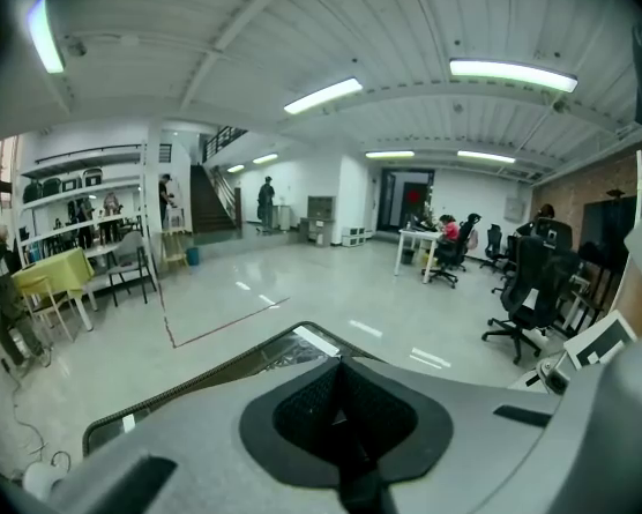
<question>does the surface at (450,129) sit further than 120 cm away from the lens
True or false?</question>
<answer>true</answer>
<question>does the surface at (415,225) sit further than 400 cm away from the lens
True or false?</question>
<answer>false</answer>
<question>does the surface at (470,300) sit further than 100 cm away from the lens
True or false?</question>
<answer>true</answer>
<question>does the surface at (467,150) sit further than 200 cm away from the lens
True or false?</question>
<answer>true</answer>
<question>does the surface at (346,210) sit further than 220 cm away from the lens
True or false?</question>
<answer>true</answer>
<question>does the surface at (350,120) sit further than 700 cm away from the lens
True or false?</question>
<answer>false</answer>
